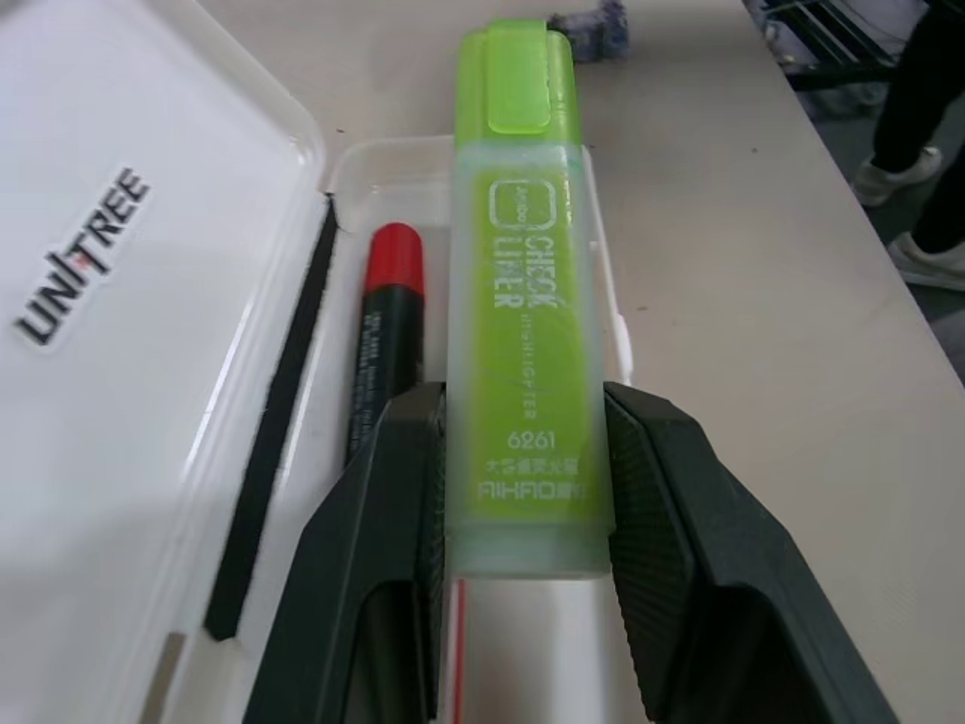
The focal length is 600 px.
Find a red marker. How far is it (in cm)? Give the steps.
Position in the image: (388, 325)
Edges: (359, 339), (420, 346)
Span in pixels = √((420 - 359)² + (346 - 339)²) = 61 px
Real span ≈ 1.6 cm
Distance from the camera = focal length × real span / span in pixels = 600 × 1.6 / 61 = 15.7 cm
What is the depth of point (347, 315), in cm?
17.0
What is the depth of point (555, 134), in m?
0.106
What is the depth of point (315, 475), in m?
0.139
